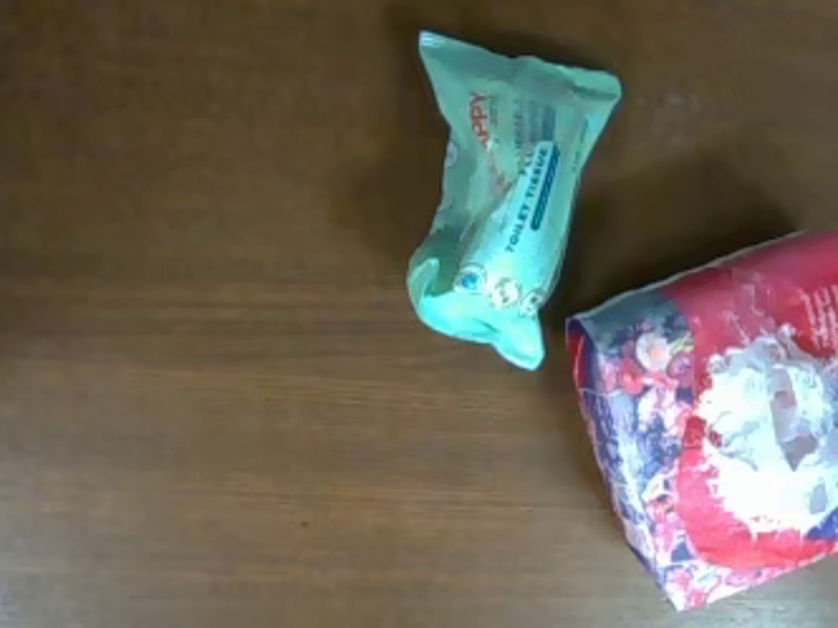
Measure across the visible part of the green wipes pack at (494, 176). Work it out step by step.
Real size ≈ 11.2 cm
Edge pixels: (458, 337), (521, 59)
Size in pixels = sqrt((521 - 458)^2 + (337 - 59)^2) = 285 px
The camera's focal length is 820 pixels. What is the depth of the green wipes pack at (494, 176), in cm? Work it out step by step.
Distance = focal length * real size / size in pixels = 820 * 11.2 / 285 = 32.2 cm
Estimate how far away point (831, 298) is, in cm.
32.0
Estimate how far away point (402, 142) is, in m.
0.347
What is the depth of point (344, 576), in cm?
37.7
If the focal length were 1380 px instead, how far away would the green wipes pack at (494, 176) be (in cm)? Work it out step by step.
Distance = focal length * real size / size in pixels = 1380 * 11.2 / 285 = 54.2 cm
